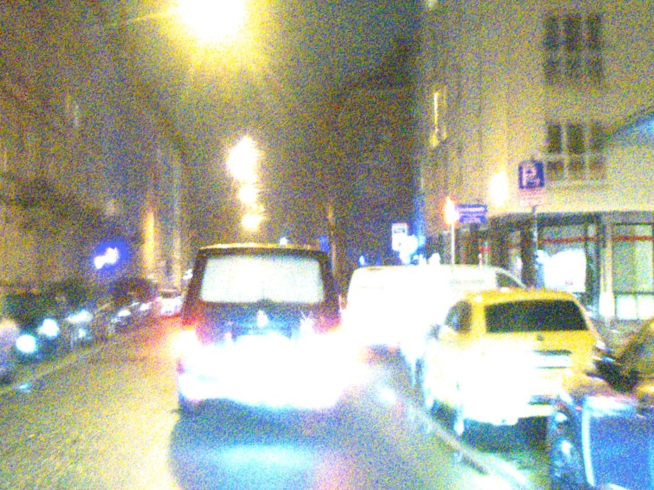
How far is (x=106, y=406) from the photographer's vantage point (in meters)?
13.5

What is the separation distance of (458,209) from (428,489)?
11.6m

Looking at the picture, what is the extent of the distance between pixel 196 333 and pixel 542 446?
3711 millimetres

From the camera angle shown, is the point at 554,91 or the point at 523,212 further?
the point at 554,91

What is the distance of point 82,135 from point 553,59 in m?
28.8

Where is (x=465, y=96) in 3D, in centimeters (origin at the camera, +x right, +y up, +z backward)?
(490, 501, -3724)

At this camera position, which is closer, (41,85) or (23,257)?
(23,257)

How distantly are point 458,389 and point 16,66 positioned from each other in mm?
31624

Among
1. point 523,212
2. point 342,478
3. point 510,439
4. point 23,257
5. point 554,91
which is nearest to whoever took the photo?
point 342,478

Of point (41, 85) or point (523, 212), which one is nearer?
point (523, 212)

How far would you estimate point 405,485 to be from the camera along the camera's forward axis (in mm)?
8095

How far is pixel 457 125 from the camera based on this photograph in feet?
127

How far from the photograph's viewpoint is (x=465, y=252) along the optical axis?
63.0 feet

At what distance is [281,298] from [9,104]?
94.4 ft

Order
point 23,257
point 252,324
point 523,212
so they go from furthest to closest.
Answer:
1. point 23,257
2. point 523,212
3. point 252,324

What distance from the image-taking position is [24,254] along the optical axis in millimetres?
39305

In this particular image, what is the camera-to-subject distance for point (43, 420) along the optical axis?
11.7m

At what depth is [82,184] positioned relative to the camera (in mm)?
53053

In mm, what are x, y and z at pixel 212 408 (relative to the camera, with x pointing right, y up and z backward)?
(-1190, -1625, -10688)

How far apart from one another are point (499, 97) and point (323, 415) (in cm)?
2185

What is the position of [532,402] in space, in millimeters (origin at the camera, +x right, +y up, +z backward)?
(2028, -1482, -10278)

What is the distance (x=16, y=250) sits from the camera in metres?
37.4

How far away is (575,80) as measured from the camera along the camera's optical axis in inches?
1219
